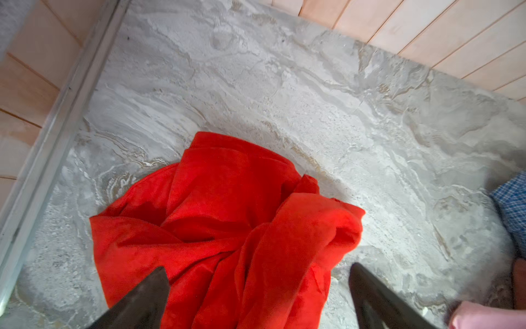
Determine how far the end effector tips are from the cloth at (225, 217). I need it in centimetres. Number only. 11.0
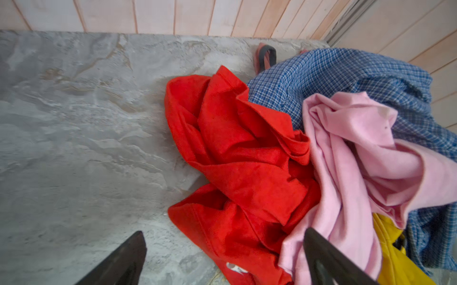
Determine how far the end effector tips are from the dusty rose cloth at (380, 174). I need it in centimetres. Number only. 20.0
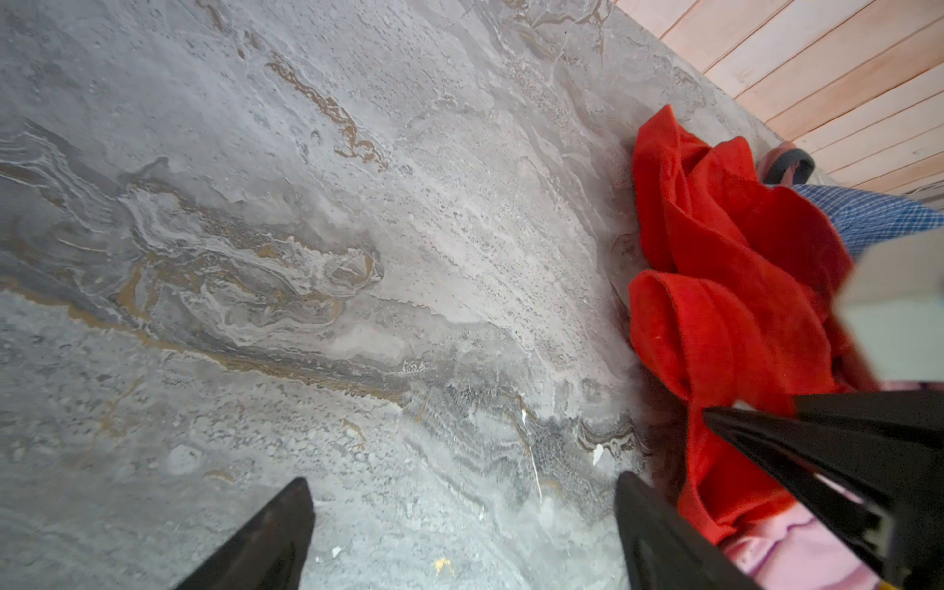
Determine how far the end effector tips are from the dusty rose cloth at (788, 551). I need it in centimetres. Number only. 25.6
